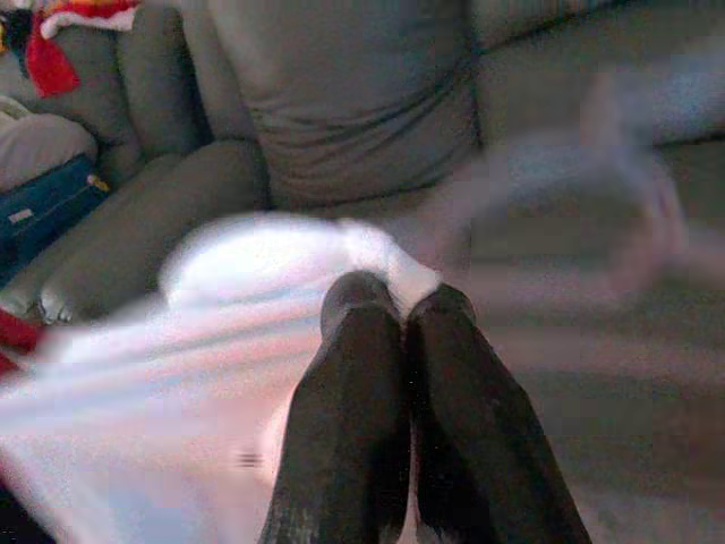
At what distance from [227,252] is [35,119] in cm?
122.8

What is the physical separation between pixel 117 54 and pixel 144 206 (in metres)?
0.440

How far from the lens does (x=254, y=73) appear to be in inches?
35.48

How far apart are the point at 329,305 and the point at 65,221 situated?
117.5 cm

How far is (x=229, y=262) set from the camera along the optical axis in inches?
4.83

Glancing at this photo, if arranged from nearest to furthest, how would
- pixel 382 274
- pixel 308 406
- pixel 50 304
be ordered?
pixel 308 406
pixel 382 274
pixel 50 304

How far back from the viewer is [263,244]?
12.6 centimetres

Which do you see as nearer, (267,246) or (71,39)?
(267,246)

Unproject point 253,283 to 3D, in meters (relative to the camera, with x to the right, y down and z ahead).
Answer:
(-0.028, 0.003, 0.116)

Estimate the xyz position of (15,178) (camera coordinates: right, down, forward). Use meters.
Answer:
(-0.765, -0.202, 1.000)

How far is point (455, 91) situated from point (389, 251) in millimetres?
863

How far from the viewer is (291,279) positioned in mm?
112

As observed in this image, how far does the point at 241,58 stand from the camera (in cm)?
90.2

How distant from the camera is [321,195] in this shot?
90.9cm

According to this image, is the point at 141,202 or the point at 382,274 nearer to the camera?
the point at 382,274

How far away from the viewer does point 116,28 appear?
105.3cm

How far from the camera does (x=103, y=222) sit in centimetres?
92.9
